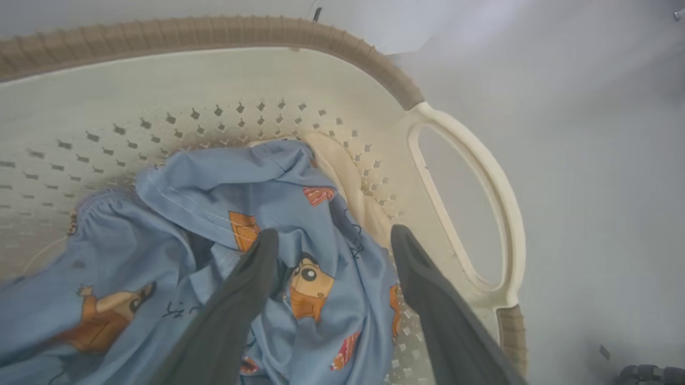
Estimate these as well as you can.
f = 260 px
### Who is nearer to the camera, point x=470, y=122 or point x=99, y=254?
Point x=99, y=254.

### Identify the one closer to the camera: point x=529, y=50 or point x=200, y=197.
That would be point x=200, y=197.

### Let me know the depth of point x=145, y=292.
Approximately 137 mm.

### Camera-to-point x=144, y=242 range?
It's roughly 146 mm from the lens.

